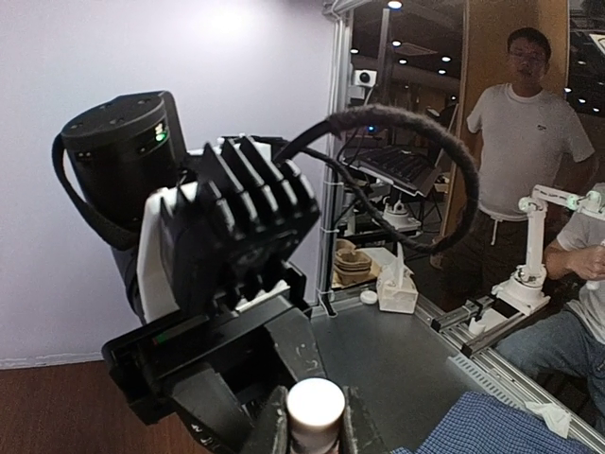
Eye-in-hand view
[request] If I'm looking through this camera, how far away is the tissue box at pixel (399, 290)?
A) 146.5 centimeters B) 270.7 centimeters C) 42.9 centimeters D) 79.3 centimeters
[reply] D) 79.3 centimeters
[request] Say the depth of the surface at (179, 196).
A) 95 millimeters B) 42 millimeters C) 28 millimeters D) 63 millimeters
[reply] D) 63 millimeters
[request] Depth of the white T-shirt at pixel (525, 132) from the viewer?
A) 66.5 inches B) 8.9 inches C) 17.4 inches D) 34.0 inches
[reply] D) 34.0 inches
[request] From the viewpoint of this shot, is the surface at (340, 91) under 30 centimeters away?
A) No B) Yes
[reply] A) No
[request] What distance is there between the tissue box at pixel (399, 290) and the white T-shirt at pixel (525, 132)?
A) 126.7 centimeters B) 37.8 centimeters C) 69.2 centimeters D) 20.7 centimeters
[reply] C) 69.2 centimeters
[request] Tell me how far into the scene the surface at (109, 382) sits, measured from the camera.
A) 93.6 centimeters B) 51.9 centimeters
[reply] B) 51.9 centimeters
